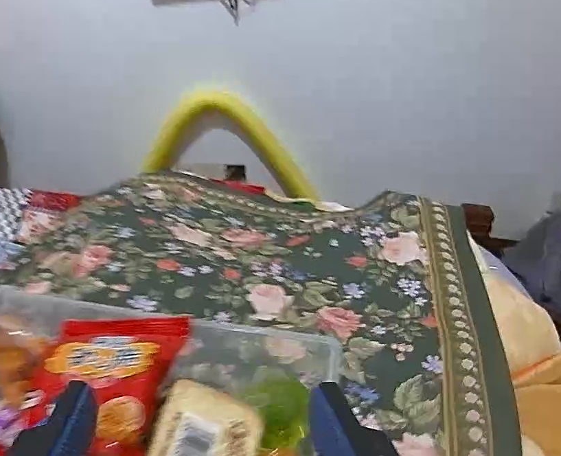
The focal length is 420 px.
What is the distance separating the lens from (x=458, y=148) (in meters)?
1.35

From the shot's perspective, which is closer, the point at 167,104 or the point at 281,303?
the point at 281,303

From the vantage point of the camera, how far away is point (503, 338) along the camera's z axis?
0.35m

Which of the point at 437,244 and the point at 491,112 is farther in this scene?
the point at 491,112

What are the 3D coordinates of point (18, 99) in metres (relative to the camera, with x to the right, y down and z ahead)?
(-0.978, -0.542, 1.373)

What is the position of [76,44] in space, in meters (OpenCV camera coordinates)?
(-0.671, -0.672, 1.268)

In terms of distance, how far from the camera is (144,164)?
4.877 feet

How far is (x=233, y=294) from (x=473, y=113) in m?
1.21

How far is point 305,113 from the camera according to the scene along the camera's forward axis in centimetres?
135.4

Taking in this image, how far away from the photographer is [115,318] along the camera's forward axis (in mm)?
260

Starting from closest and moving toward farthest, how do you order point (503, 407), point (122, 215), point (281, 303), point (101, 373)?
point (101, 373) → point (503, 407) → point (281, 303) → point (122, 215)

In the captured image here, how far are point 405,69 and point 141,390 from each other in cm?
129.1

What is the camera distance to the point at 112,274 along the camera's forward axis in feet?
1.30

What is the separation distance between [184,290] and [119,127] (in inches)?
48.09

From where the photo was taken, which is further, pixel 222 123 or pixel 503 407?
pixel 222 123

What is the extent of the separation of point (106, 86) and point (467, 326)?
1379mm

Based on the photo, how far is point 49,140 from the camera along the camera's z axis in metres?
1.46

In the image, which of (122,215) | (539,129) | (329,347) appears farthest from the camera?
(539,129)

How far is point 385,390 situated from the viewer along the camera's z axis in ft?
1.00

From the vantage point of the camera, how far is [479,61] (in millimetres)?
1189

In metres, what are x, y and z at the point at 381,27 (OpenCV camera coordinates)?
(0.331, -0.617, 1.185)

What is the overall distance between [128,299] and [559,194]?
5.212 feet

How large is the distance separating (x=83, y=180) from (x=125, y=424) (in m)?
1.56
